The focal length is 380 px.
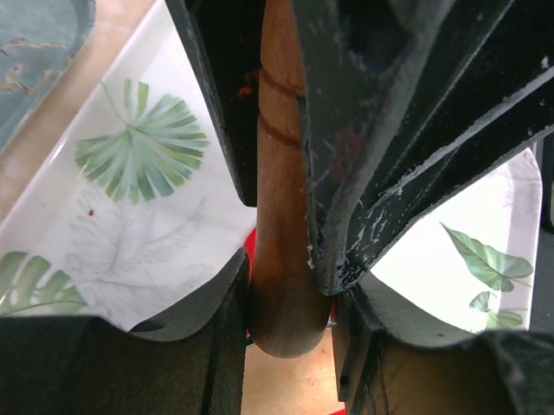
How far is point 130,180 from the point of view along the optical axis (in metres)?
0.211

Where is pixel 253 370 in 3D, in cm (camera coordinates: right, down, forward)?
(-1.3, 8.8, 20.1)

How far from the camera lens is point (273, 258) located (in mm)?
103

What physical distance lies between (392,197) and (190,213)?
0.557ft

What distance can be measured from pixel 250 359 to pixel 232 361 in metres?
0.122

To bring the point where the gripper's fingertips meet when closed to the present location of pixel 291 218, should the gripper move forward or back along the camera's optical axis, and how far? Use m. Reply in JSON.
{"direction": "back", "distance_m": 0.055}

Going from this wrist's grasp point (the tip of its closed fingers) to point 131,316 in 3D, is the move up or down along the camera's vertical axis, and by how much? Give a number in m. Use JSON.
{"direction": "down", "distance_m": 0.036}

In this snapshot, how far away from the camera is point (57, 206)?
7.78 inches

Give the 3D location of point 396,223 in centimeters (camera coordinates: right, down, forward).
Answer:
(2.3, 0.3, 6.9)

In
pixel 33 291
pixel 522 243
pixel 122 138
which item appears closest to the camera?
pixel 33 291

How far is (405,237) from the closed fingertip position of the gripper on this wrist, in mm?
133

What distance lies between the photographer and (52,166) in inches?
7.98

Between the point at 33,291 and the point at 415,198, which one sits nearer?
the point at 415,198

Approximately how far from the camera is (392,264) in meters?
0.245

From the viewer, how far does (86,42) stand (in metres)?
0.227

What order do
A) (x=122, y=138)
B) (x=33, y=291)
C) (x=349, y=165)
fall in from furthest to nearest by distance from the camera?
(x=122, y=138), (x=33, y=291), (x=349, y=165)

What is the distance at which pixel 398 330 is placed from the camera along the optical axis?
0.228 ft

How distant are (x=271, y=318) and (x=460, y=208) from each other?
8.49 inches

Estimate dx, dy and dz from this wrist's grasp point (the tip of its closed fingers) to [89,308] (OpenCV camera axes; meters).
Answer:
(-0.100, 0.031, 0.040)

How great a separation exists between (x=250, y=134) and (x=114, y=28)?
0.196 m

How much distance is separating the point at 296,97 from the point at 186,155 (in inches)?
6.23

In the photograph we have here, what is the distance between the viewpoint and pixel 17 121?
20.1cm

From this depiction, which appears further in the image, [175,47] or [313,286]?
[175,47]

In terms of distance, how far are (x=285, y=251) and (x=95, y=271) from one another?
13.4 centimetres

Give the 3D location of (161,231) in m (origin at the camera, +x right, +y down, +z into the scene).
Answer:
(-0.063, 0.013, 0.208)

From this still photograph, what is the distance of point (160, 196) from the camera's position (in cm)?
21.3

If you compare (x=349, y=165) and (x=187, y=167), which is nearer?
(x=349, y=165)
